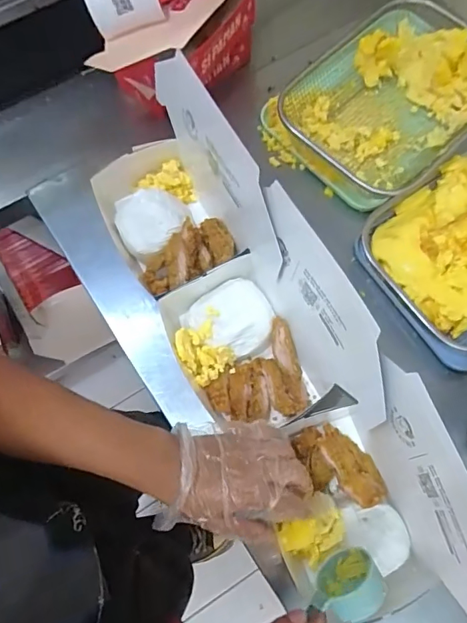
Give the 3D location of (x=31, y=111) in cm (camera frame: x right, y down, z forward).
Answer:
(-29.5, -29.2, 73.9)

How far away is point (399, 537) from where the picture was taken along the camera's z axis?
0.443 meters

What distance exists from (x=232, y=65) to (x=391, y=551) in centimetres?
67.8

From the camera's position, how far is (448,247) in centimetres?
51.4

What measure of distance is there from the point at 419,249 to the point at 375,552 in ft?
1.077

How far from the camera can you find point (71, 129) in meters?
0.713

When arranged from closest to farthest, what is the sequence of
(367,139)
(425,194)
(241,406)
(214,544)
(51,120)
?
(241,406) → (425,194) → (367,139) → (51,120) → (214,544)

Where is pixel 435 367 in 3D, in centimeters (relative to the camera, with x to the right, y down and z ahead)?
(24.4, 6.8, 54.8)

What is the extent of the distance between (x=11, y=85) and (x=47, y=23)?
103 millimetres

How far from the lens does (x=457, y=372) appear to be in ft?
1.725

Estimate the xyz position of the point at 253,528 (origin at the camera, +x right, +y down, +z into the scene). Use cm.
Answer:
(1.9, 19.6, 41.3)

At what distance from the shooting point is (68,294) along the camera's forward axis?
4.073 ft

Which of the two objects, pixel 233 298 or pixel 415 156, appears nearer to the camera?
pixel 233 298

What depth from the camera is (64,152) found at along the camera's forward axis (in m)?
0.688

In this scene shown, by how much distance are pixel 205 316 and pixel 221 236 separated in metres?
0.102

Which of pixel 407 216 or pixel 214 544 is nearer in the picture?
pixel 407 216

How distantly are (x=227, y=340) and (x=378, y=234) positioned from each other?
22.4cm

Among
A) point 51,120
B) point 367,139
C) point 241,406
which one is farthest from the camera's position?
point 51,120

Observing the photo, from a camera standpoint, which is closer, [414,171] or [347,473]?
[347,473]

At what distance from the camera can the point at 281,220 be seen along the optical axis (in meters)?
0.450

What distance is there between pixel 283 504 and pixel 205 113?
1.509ft

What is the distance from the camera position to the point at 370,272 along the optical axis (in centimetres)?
56.5

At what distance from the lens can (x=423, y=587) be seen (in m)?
0.407
